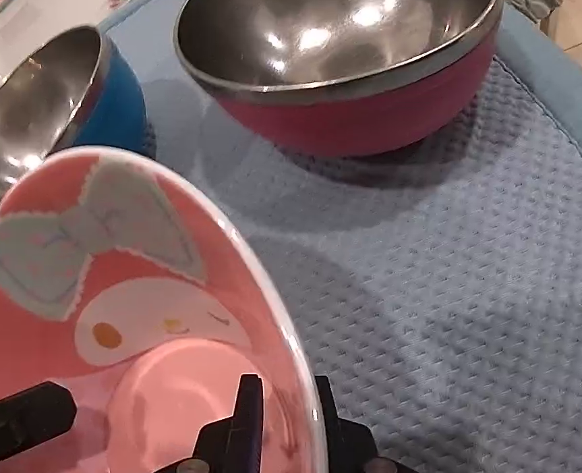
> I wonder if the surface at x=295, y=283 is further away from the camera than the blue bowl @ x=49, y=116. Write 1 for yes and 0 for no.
0
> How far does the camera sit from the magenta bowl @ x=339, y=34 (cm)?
17.5
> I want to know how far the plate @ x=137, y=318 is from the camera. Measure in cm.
15.1
